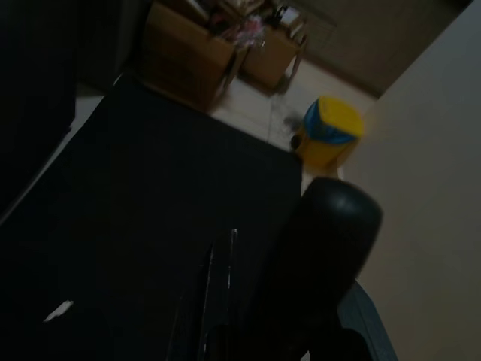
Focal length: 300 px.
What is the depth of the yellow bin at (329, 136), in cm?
128.0
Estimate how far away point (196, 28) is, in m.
1.038
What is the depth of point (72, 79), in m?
0.836
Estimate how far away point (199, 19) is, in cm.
107.8
